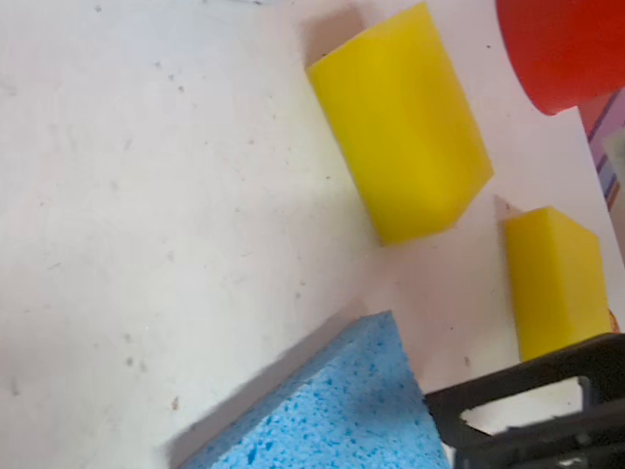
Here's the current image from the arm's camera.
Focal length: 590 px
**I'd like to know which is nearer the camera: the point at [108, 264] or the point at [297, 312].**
The point at [108, 264], it seems.

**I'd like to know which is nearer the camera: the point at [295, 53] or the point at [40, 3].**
The point at [40, 3], it seems.

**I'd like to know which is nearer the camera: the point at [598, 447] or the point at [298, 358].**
The point at [598, 447], it seems.

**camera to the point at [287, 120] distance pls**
Roughly 26 cm.

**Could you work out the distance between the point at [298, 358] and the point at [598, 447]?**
I'd say 9 cm.

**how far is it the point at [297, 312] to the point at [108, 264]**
That's roughly 9 cm.

